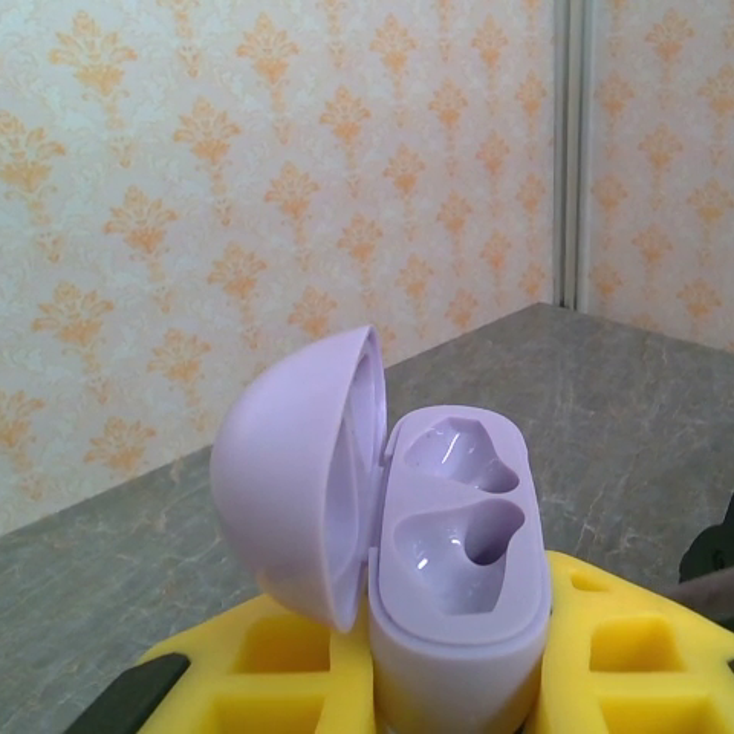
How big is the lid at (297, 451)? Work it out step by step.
Physical span ≈ 3.1 cm
Endpoints: (278, 601), (311, 345)
Span in pixels = sqrt((311 - 278)^2 + (601 - 345)^2) = 258 px
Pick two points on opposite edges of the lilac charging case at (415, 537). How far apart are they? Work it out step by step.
Physical span ≈ 4.4 cm
Endpoints: (265, 373), (538, 670)
Span in pixels = sqrt((538 - 265)^2 + (670 - 373)^2) = 403 px
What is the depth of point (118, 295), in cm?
50.5
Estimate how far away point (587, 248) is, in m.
0.88
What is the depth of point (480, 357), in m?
0.74
